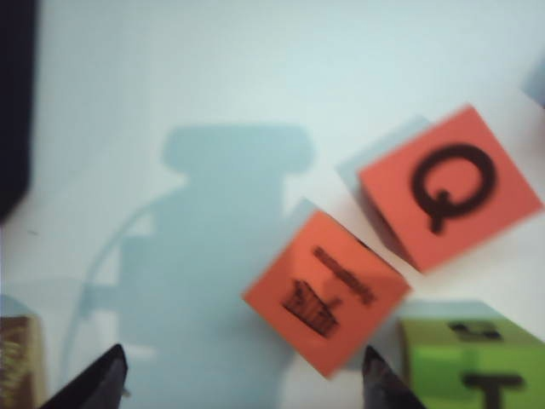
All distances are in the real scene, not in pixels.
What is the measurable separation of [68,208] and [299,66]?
0.547 feet

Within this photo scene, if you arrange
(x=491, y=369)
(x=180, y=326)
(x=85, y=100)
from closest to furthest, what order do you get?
1. (x=491, y=369)
2. (x=180, y=326)
3. (x=85, y=100)

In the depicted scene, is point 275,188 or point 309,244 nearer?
point 309,244

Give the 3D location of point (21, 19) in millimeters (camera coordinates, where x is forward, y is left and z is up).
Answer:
(250, 168, 121)

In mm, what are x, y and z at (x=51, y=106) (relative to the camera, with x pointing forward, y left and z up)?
(254, 149, 64)

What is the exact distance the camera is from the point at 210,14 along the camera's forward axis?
233mm

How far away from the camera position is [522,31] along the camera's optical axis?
192 millimetres

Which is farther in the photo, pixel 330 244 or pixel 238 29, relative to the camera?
pixel 238 29

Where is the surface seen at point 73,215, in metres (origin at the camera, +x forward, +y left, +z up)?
(0.243, 0.129, -0.006)

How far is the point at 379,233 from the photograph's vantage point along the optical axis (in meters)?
0.202

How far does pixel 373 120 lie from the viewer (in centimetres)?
20.6

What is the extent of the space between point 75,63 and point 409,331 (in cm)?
25.4

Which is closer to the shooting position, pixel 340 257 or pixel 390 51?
pixel 340 257

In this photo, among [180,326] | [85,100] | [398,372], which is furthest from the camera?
[85,100]

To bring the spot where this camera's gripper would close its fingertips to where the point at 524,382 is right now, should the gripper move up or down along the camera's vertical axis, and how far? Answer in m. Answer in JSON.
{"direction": "down", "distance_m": 0.025}

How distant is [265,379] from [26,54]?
0.254m

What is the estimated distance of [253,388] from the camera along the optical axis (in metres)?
0.211

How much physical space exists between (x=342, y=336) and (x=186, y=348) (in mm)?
107

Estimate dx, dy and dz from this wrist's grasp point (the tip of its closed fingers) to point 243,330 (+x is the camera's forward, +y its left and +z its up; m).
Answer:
(0.119, 0.011, -0.031)

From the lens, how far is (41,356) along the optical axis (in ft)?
0.790

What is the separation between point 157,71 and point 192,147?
55 millimetres

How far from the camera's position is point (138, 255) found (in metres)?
0.231

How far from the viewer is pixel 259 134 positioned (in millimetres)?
220

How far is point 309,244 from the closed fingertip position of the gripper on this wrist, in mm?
71

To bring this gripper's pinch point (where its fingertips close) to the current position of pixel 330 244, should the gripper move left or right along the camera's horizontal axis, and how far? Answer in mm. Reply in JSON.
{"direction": "right", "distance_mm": 30}

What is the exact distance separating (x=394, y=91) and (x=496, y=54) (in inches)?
2.03

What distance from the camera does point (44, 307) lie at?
243 mm
